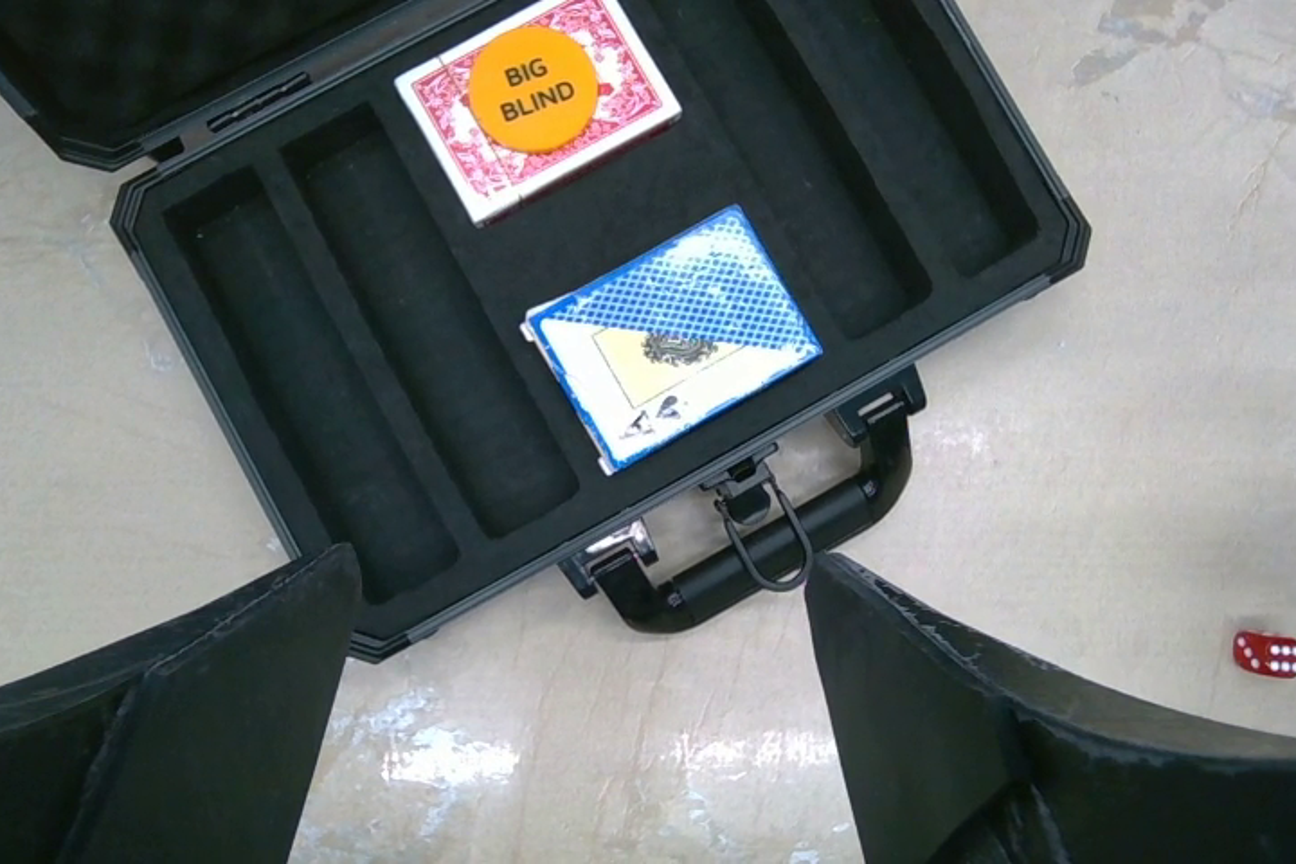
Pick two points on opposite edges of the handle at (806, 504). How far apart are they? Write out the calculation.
Actual size ≈ 13.9 cm
Endpoints: (625, 622), (910, 438)
Size in the image = sqrt((910 - 625)^2 + (622 - 438)^2) = 339 px
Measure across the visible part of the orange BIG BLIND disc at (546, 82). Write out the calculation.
Actual size ≈ 4.8 cm
Endpoints: (476, 118), (588, 61)
Size in the image = sqrt((588 - 476)^2 + (118 - 61)^2) = 126 px
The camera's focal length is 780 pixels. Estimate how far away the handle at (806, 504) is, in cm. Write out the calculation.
Depth = focal length * actual size / size in the image = 780 * 13.9 / 339 = 32.0 cm
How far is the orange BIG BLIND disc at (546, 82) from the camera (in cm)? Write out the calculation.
Depth = focal length * actual size / size in the image = 780 * 4.8 / 126 = 29.7 cm
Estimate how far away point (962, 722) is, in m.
0.082
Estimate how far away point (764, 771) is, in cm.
34.3
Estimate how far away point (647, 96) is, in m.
0.297
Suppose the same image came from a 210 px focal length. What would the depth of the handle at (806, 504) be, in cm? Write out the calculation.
Depth = focal length * actual size / size in the image = 210 * 13.9 / 339 = 8.6 cm
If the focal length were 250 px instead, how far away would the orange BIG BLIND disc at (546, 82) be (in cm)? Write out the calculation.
Depth = focal length * actual size / size in the image = 250 * 4.8 / 126 = 9.5 cm
